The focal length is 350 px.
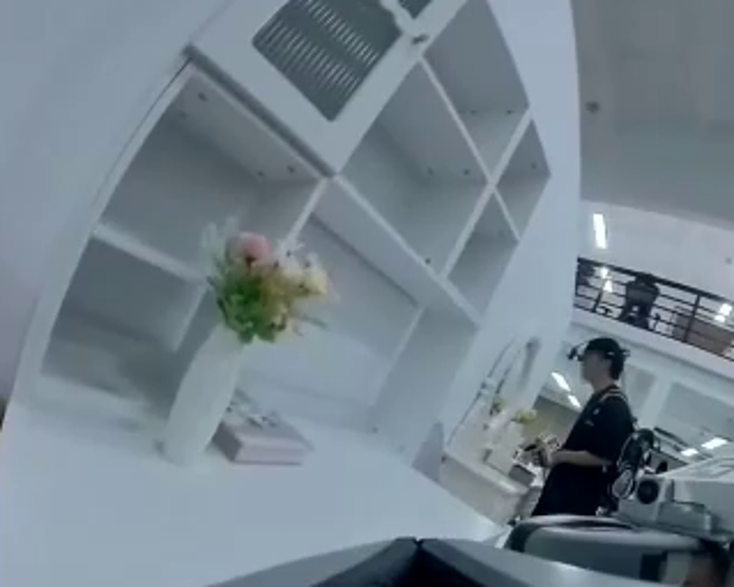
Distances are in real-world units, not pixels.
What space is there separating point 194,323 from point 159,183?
11.81 inches

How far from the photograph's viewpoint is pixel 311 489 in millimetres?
572

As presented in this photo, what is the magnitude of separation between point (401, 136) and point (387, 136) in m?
0.042

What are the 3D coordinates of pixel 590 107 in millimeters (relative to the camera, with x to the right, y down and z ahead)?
(2879, -2694, 4041)

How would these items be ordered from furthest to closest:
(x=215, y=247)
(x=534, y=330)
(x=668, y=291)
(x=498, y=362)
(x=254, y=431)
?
(x=668, y=291) → (x=534, y=330) → (x=498, y=362) → (x=254, y=431) → (x=215, y=247)

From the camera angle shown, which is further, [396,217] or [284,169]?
[396,217]

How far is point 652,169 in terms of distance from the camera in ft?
12.627

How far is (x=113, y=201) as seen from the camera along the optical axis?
0.607 meters

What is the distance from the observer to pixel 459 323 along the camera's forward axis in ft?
3.803

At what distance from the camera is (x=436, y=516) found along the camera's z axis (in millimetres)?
675

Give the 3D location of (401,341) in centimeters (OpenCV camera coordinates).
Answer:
(12.4, 17.4, 125.3)

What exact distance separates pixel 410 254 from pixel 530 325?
5.188ft

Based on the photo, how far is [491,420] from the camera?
180.6cm

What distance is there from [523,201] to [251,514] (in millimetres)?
1254

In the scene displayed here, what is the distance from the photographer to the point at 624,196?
169.92 inches

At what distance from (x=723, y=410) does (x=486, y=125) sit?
191.09 inches

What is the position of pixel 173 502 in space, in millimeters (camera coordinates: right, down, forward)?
(-249, 243, 357)

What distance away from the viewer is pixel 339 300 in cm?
104.2

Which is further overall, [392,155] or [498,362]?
[498,362]

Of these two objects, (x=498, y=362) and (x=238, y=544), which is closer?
(x=238, y=544)

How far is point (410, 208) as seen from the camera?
1.085 metres

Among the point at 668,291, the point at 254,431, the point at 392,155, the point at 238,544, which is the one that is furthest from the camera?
the point at 668,291

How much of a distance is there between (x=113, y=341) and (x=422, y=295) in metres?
0.853
